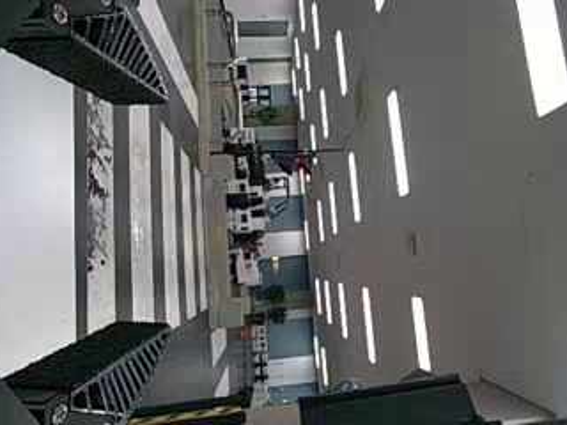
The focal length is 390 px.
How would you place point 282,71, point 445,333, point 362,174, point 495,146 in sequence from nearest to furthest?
point 495,146
point 445,333
point 362,174
point 282,71

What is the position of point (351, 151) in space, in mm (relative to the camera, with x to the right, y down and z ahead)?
(1249, -1113, 6936)

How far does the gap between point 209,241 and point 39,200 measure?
6476mm

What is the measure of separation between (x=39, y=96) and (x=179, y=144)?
4.684m

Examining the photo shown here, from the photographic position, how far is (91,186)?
8.195 ft

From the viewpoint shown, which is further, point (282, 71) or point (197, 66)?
point (282, 71)

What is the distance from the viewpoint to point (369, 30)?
17.725ft

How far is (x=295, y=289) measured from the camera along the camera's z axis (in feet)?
42.164

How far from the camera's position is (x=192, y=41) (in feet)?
21.501

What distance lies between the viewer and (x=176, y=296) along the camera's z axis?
14.493ft

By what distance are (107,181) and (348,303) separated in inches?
242.31

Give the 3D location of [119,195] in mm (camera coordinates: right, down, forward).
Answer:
(-1216, -126, 2959)

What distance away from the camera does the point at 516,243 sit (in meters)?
2.424

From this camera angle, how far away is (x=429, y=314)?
3.883 meters

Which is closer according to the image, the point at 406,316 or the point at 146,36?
the point at 146,36

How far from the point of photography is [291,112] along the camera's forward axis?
11953mm

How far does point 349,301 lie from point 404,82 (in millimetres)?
4858

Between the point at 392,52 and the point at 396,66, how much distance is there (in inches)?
9.47

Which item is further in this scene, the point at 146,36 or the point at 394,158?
the point at 394,158

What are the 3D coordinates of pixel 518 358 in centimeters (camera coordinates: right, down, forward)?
(158.2, 98.8, 247.3)

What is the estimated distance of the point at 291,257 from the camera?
12921 mm

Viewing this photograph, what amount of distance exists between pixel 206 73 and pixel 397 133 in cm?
410.9

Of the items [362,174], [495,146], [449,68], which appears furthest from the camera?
[362,174]
